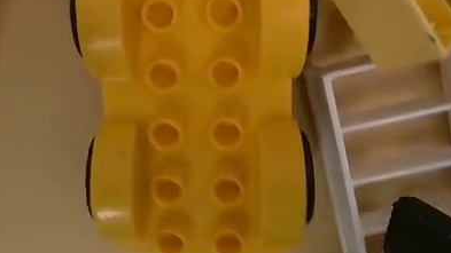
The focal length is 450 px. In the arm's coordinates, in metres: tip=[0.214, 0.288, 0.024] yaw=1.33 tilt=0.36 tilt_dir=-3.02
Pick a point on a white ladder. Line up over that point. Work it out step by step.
White ladder: at (348, 186)
Spot straight below the gripper: (185, 184)
Error right in the picture ≈ 0.046 m
Error up in the picture ≈ -0.006 m
Picture right, in the arm's axes = (cos(yaw), sin(yaw)) = (cos(1.33), sin(1.33)) = (0.238, 0.971)
Picture up, in the arm's axes = (-sin(yaw), cos(yaw)) = (-0.971, 0.238)
Move = error right · picture right + error up · picture up = 0.046 · (0.238, 0.971) + (-0.006) · (-0.971, 0.238) = (0.017, 0.043) m
Goal = tip + move = (0.214, 0.288) + (0.017, 0.043) = (0.231, 0.331) m
Distance to move = √(0.017² + 0.043²) = 0.046 m
Already lined up (within 0.02 m)? 0.046 ≥ 0.02, so no
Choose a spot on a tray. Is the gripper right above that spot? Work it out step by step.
Tray: at (25, 129)
Spot straight below the gripper: (185, 184)
Error right in the picture ≈ -0.058 m
Error up in the picture ≈ 0.005 m
Picture right, in the arm's axes = (cos(yaw), sin(yaw)) = (cos(1.33), sin(1.33)) = (0.238, 0.971)
Picture up, in the arm's axes = (-sin(yaw), cos(yaw)) = (-0.971, 0.238)
Move = error right · picture right + error up · picture up = -0.058 · (0.238, 0.971) + 0.005 · (-0.971, 0.238) = (-0.019, -0.055) m
Goal = tip + move = (0.214, 0.288) + (-0.019, -0.055) = (0.195, 0.233) m
Distance to move = √((-0.019)² + (-0.055)²) = 0.058 m
Lined up (within 0.02 m)? 0.058 ≥ 0.02, so no
